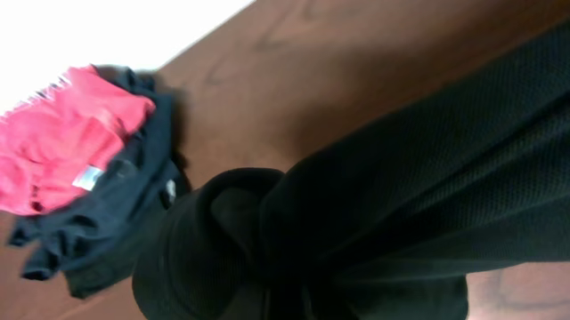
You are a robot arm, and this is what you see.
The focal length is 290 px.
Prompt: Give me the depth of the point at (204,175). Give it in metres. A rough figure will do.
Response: 0.47 m

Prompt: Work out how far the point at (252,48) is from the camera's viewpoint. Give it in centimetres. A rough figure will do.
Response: 50 cm

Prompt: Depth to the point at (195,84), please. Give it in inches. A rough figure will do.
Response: 21 in

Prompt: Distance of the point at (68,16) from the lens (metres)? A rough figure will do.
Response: 0.43 m

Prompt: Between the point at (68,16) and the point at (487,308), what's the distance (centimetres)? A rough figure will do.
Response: 67 cm

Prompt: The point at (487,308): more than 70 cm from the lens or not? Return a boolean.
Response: false

